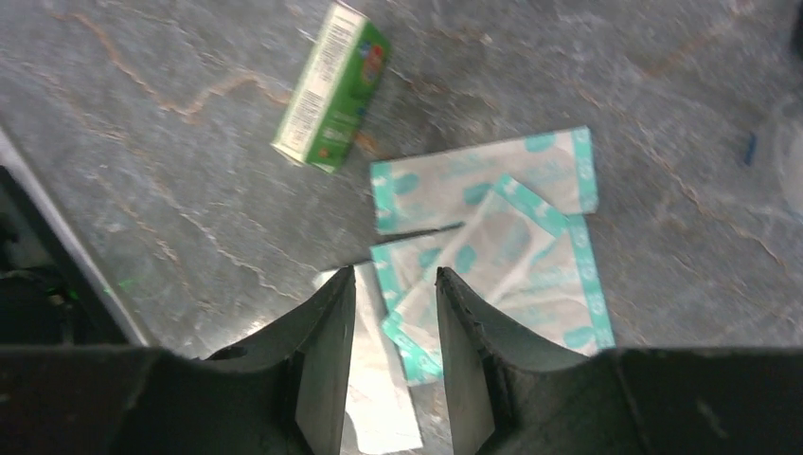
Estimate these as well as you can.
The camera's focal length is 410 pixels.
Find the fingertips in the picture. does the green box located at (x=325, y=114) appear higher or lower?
Higher.
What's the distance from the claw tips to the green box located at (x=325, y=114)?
6 cm.
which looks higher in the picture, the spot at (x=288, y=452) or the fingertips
The fingertips.
